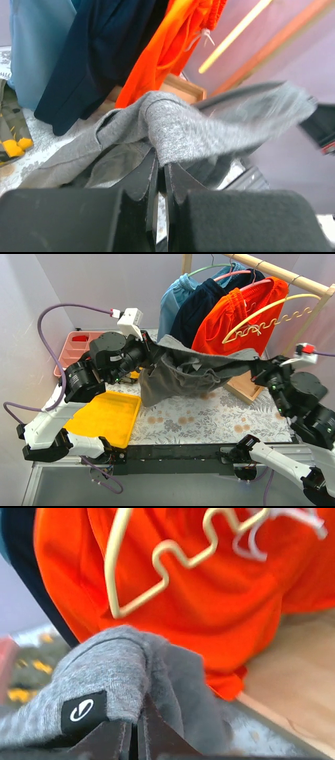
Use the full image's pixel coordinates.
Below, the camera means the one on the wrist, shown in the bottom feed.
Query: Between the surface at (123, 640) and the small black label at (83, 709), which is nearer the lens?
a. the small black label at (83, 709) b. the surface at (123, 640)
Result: a
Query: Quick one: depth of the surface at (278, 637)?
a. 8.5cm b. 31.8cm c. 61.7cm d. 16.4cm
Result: c
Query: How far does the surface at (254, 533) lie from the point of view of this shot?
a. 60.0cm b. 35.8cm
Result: b
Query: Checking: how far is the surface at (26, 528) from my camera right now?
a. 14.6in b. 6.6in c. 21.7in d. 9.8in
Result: a
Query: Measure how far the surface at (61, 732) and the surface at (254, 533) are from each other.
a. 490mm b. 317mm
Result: b
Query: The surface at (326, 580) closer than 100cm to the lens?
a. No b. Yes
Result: b
